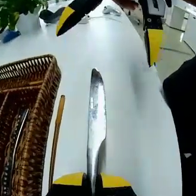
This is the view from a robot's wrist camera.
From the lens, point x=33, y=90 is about 20.8 cm away.
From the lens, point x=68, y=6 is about 16.0 cm away.
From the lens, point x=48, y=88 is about 21.6 cm away.
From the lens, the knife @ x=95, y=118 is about 13.0 cm away.
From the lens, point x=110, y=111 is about 22.2 cm away.
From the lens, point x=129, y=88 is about 25.3 cm away.
